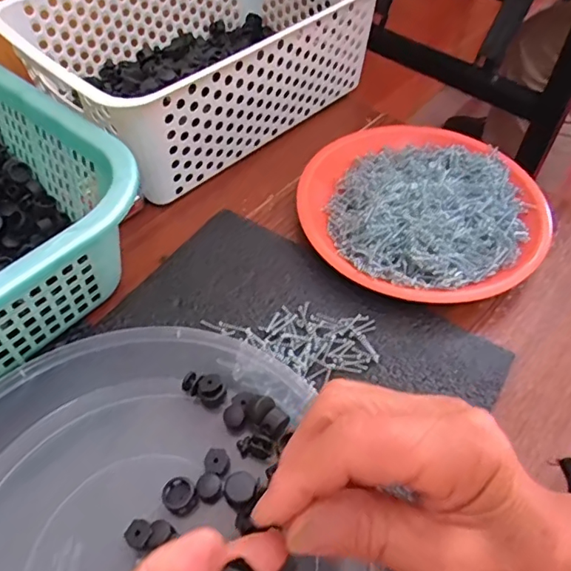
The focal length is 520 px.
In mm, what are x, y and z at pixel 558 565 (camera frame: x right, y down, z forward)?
(89, 91, 171)

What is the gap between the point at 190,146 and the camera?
40.9 centimetres

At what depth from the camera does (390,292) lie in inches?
14.18

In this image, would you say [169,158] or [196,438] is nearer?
[196,438]

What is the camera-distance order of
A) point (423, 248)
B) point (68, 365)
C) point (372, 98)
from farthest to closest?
point (372, 98) > point (423, 248) > point (68, 365)

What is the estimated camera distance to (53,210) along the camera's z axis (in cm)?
40.5

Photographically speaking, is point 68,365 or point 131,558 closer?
point 131,558

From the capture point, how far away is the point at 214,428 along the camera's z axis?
320 mm

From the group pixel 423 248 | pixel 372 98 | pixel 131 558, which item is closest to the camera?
pixel 131 558

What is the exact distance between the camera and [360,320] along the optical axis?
35.9 cm

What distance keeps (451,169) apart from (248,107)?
0.581 ft

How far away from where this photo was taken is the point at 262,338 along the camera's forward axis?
13.79 inches

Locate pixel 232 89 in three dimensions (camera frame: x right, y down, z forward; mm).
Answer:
(-41, -152, 399)

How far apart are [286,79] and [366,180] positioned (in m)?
0.11

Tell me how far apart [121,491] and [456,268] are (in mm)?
260

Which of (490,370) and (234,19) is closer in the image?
(490,370)

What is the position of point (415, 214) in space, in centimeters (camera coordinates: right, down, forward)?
(9.6, -5.2, 38.0)

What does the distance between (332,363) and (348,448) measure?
165mm

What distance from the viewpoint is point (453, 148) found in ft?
1.42

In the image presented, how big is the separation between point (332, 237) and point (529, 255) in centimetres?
14.5

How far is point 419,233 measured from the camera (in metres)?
0.37

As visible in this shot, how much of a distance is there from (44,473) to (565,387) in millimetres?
326

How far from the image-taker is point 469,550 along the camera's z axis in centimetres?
16.8
